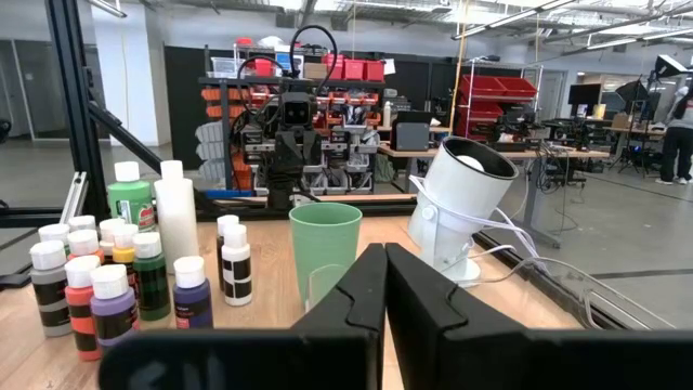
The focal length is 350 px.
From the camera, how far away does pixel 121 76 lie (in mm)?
3789

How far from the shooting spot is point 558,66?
488.7 cm

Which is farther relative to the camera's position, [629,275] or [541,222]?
[541,222]

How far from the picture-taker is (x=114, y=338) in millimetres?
317

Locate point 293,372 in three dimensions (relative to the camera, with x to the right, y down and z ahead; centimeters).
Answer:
(-0.6, 1.8, 3.7)

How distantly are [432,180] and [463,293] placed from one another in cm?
42.4

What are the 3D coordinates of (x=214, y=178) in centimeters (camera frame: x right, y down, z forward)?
(-97.8, -14.6, 258.0)

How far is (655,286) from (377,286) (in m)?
2.776

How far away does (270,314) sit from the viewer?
0.430 metres

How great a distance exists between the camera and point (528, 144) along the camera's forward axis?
252.8 centimetres

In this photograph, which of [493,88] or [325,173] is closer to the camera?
[325,173]

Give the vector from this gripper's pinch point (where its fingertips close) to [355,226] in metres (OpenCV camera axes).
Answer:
(-0.003, 0.014, 0.290)

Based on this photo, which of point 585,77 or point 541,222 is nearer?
point 541,222

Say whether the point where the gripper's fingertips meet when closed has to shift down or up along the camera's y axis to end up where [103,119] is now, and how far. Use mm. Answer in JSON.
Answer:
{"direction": "up", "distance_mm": 164}

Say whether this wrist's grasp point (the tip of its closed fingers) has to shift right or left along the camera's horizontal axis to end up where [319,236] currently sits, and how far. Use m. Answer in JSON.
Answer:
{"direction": "left", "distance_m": 0.042}

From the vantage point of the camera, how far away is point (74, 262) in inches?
12.97

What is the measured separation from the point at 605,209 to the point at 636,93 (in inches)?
89.03

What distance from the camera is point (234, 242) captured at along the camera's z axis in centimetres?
42.2

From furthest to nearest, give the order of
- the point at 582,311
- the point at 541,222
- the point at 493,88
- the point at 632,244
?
the point at 493,88
the point at 541,222
the point at 632,244
the point at 582,311

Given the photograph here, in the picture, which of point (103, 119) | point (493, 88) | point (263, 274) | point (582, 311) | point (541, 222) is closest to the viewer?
point (582, 311)

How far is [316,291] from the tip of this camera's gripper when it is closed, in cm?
32.1

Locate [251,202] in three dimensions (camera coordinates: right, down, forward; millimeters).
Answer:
(-219, 9, 801)

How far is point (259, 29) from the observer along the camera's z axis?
15.129 ft

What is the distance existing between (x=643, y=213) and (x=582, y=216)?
712mm

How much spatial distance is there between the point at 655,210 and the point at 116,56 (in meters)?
5.891

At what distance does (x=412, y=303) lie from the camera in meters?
0.074

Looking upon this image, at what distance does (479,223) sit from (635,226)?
352.5 cm
